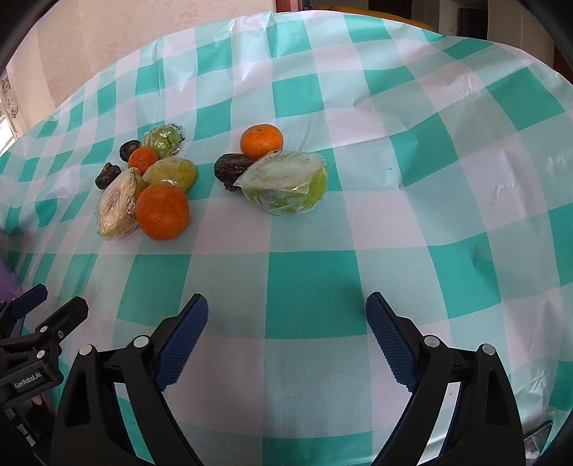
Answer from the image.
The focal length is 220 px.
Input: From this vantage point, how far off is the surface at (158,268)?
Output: 14.6 centimeters
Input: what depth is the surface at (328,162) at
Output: 19.8 centimeters
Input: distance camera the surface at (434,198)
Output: 14.7 centimeters
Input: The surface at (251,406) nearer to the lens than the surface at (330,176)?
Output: yes
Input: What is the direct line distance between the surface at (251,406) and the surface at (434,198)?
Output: 19.1 centimeters
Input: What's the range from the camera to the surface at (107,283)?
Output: 13.9 centimeters
